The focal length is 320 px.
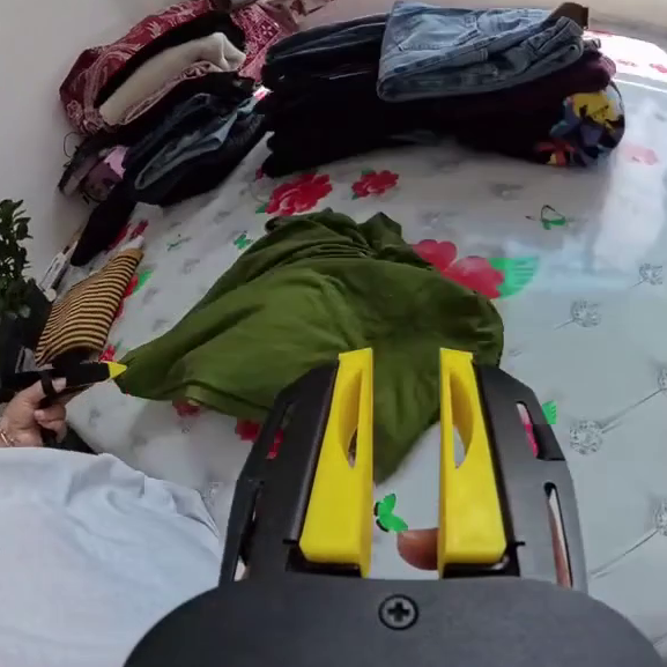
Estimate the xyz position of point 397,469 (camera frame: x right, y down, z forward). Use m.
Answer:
(0.060, 0.133, 0.294)

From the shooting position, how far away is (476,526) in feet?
0.180

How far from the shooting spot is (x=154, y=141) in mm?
696

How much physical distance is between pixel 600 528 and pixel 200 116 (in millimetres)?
996

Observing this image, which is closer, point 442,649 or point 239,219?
point 442,649

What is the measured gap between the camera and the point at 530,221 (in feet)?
1.235

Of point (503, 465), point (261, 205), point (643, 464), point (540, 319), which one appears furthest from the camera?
point (261, 205)

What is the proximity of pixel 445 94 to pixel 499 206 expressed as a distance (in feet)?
0.681

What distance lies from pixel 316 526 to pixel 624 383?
1.116 feet

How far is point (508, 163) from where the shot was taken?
45.0cm

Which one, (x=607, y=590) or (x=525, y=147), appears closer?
(x=607, y=590)

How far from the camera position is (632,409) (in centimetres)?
21.9

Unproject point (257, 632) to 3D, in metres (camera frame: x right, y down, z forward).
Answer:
(-0.015, 0.048, 0.039)

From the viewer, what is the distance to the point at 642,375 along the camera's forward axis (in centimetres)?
22.9

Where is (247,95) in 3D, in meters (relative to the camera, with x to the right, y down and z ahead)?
(-0.245, -0.625, 0.724)

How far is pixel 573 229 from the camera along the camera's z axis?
343 millimetres

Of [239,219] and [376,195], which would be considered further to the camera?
[239,219]

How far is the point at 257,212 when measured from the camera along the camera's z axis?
650 millimetres

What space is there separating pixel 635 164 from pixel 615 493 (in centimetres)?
53.3

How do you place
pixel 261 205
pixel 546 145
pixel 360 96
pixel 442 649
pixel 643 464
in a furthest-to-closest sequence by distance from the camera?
pixel 261 205 → pixel 360 96 → pixel 546 145 → pixel 643 464 → pixel 442 649

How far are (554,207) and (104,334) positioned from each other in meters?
0.923

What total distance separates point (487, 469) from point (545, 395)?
0.264 metres

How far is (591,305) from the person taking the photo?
287 mm
